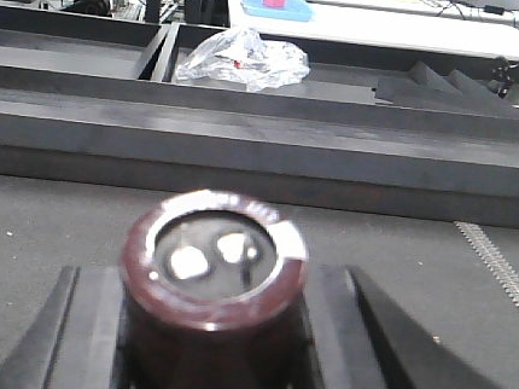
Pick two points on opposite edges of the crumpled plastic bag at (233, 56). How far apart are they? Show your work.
Actual size: about 30.7 cm
Endpoints: (190, 52), (308, 65)
Size in pixels = sqrt((308 - 190)^2 + (65 - 52)^2) = 119 px
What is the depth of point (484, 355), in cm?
51.4
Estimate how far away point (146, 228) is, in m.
0.105
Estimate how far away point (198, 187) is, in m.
0.714
